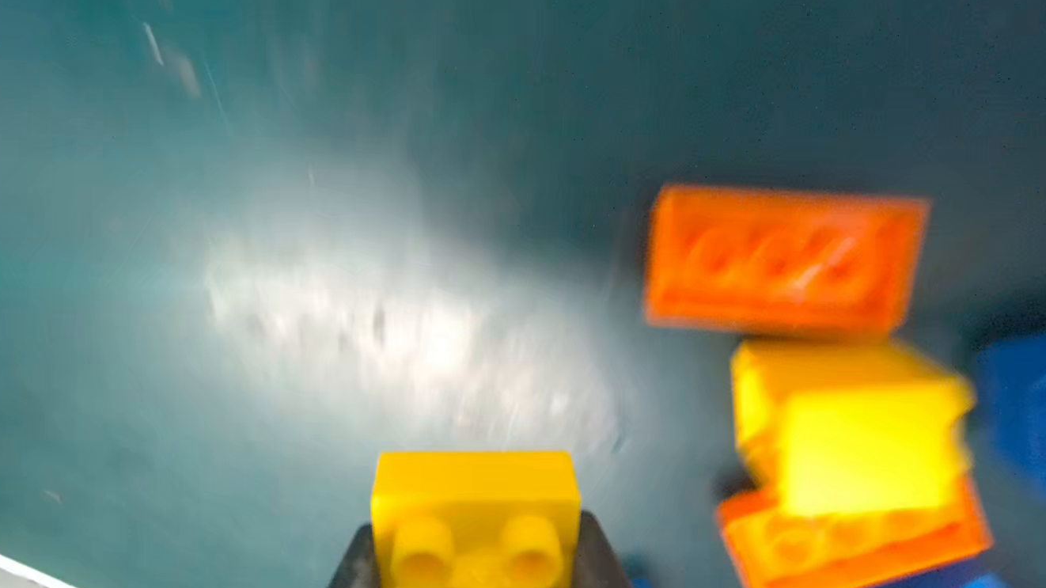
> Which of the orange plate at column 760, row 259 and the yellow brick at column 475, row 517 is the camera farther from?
orange plate
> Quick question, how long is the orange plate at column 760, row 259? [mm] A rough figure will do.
71
